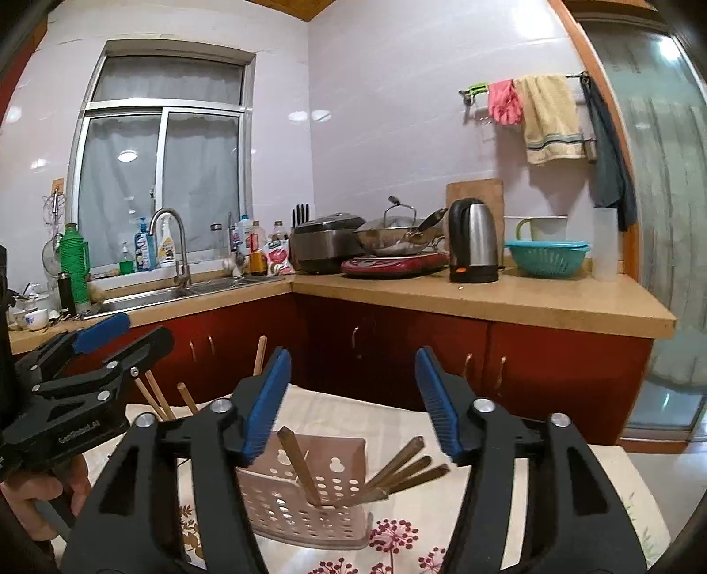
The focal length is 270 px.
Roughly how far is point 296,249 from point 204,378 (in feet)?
2.13

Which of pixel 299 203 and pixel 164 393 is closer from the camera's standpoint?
pixel 164 393

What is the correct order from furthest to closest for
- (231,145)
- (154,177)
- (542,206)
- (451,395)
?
(231,145), (154,177), (542,206), (451,395)

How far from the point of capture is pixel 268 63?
1.35 metres

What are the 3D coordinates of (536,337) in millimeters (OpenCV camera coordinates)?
(351, 103, 434)

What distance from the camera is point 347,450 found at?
227 mm

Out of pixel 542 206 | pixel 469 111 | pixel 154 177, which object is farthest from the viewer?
pixel 154 177

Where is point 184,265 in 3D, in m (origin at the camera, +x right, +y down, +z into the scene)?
(-0.779, -0.087, 1.080)

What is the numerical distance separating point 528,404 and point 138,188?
1.86 metres

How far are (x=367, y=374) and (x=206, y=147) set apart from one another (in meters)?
1.57

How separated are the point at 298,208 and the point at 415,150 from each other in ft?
2.10

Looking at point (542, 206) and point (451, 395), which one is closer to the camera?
point (451, 395)

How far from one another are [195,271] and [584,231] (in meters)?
1.71

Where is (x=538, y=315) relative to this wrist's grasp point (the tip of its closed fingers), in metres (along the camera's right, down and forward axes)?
(0.339, 0.021, 0.289)

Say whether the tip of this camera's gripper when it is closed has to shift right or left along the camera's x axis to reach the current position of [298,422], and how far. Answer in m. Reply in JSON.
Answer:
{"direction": "left", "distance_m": 0.109}

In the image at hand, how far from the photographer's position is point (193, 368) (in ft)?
2.41

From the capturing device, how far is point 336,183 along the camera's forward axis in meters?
1.55

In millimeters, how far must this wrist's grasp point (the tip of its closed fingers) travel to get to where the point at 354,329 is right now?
677

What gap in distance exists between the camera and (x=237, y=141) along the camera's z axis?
4.847 feet

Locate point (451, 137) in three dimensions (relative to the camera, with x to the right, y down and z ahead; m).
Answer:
(0.425, -0.640, 1.009)

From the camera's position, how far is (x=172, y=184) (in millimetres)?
1225

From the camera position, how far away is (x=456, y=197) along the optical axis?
1030 mm

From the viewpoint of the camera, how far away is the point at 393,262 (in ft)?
2.76

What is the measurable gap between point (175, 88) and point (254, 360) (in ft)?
5.76

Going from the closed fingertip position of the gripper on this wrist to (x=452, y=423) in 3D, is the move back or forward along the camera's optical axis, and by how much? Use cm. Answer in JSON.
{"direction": "back", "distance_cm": 5.6}

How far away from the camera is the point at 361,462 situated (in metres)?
0.22

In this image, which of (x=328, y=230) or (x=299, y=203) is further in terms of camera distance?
(x=299, y=203)
